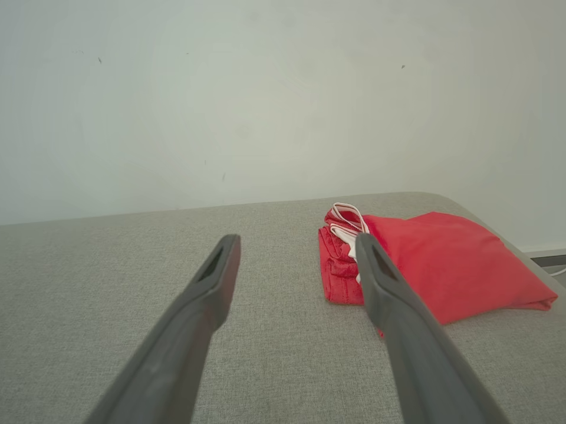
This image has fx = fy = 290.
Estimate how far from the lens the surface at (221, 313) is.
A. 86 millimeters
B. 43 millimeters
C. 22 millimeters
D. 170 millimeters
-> A.
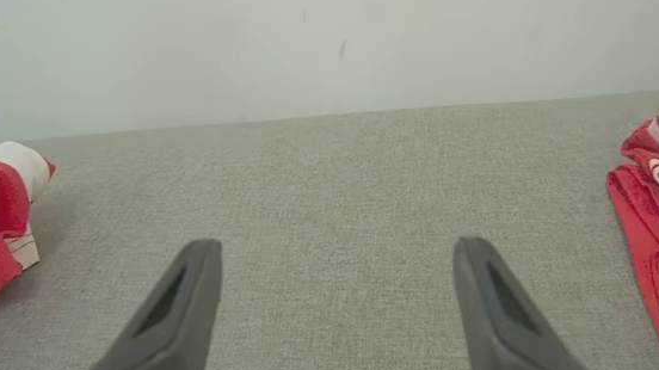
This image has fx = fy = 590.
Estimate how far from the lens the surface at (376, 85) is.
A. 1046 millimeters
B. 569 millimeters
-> B.
